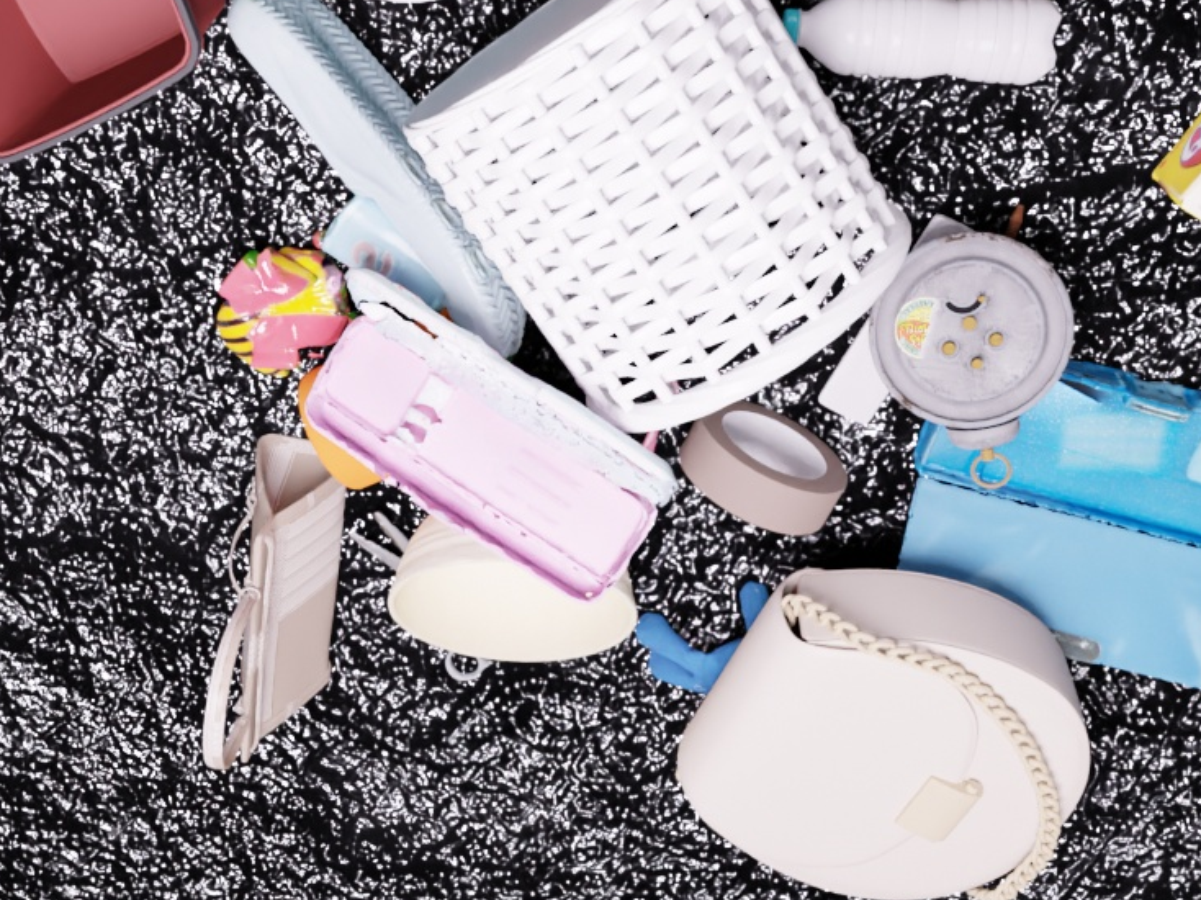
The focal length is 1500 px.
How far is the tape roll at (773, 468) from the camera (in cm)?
87.3
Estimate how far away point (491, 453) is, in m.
0.74
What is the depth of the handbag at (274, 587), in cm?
91.2
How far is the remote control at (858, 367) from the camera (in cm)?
86.5
